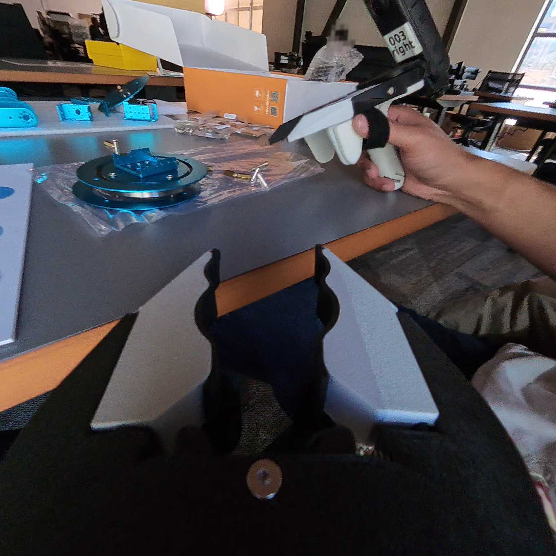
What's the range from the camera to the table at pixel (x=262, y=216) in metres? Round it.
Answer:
Approximately 0.27 m.
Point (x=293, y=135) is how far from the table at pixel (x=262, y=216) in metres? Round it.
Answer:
Somewhere around 0.08 m.
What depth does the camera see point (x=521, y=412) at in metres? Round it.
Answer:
Roughly 0.19 m.
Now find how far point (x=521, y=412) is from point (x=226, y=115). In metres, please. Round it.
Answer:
Roughly 0.67 m in a straight line.
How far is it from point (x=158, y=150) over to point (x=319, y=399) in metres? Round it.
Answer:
Around 0.43 m.
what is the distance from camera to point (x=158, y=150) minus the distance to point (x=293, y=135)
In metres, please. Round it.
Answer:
It's 0.13 m farther away.
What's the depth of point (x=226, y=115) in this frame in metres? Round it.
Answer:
About 0.62 m from the camera.
